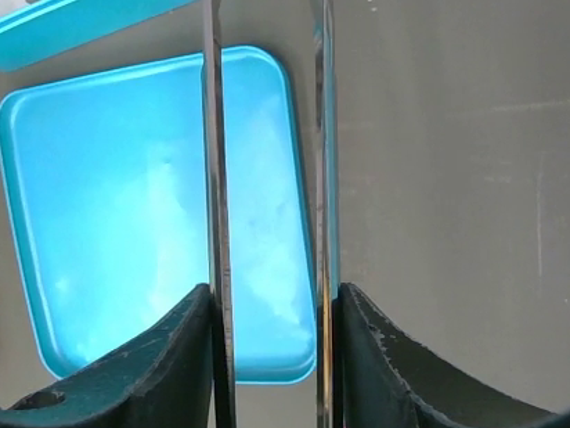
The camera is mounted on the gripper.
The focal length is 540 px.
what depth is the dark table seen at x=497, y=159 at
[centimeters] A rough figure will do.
The depth of the dark table seen at x=497, y=159 is 27 centimeters.

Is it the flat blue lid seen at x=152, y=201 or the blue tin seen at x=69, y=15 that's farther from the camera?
Out of the flat blue lid seen at x=152, y=201 and the blue tin seen at x=69, y=15, the one further from the camera is the flat blue lid.

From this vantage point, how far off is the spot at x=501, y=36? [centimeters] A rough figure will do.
The z-distance from the camera to the spot at x=501, y=36 is 26 centimeters.

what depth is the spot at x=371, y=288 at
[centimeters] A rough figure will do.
From the viewpoint of this photo, the spot at x=371, y=288 is 29 centimeters away.

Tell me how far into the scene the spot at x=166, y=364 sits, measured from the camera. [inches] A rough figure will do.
From where the picture was taken, the spot at x=166, y=364 is about 3 inches away.

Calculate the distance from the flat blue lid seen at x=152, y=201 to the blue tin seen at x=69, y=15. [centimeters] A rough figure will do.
As the crow flies, the flat blue lid seen at x=152, y=201 to the blue tin seen at x=69, y=15 is 11 centimeters.

